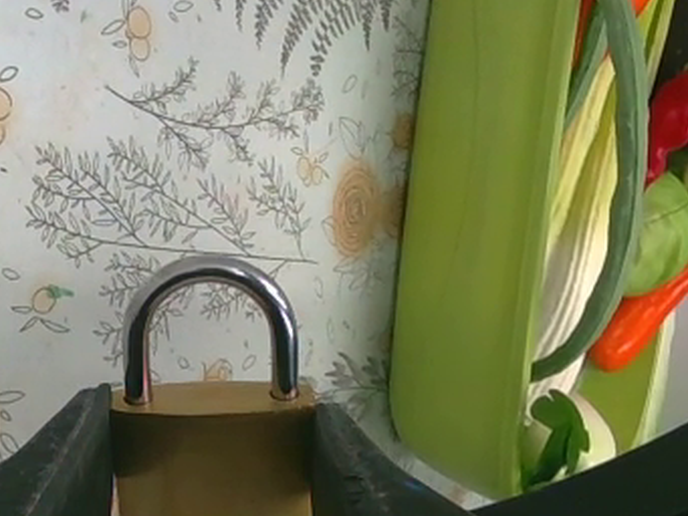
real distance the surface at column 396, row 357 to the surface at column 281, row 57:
0.167 m
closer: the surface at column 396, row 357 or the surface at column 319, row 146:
the surface at column 319, row 146
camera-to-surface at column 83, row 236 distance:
0.238 m
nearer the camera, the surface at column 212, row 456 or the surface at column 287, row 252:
the surface at column 212, row 456
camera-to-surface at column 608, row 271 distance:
0.335 m
